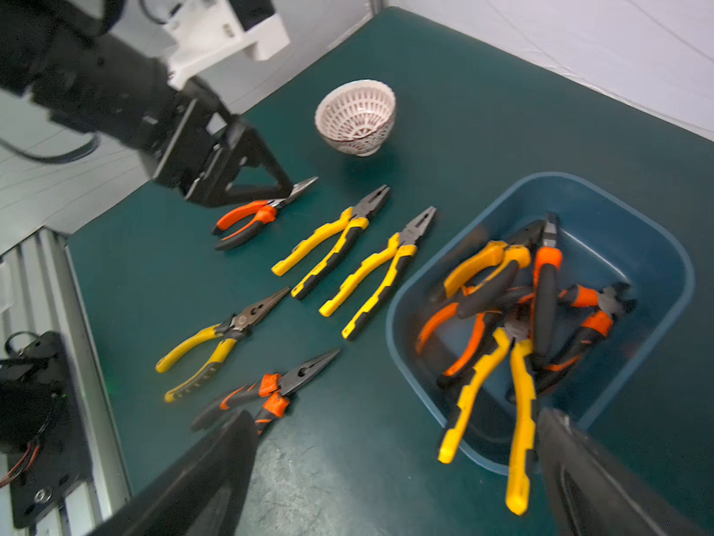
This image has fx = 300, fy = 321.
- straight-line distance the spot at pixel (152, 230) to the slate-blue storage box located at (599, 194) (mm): 596
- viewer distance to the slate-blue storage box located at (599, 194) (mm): 271
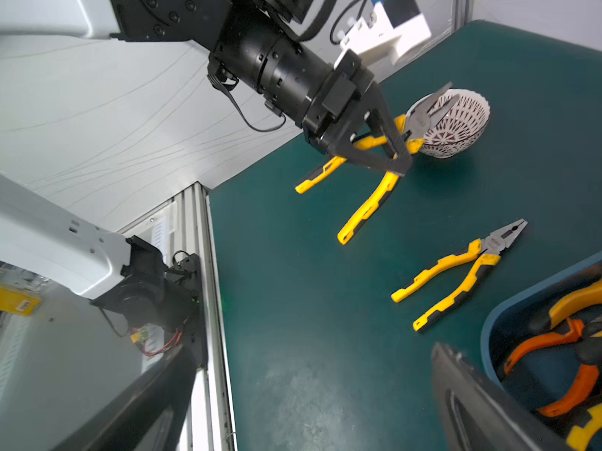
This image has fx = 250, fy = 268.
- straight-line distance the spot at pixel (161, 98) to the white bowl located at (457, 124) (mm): 532
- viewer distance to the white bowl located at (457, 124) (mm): 382
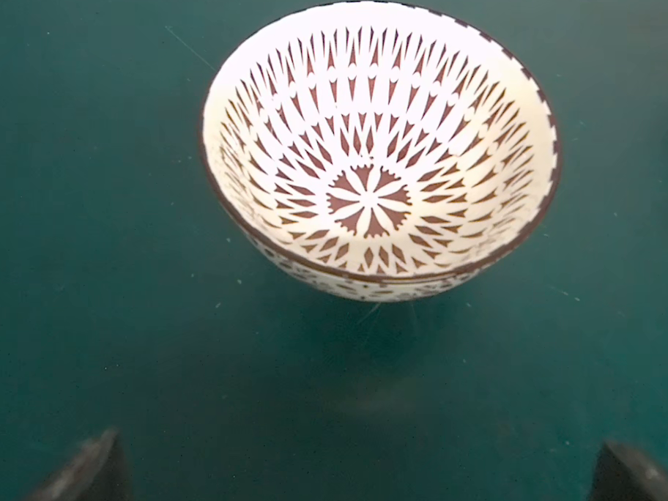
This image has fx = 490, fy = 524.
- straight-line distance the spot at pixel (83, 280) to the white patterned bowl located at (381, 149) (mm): 122
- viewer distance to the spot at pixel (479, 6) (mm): 281
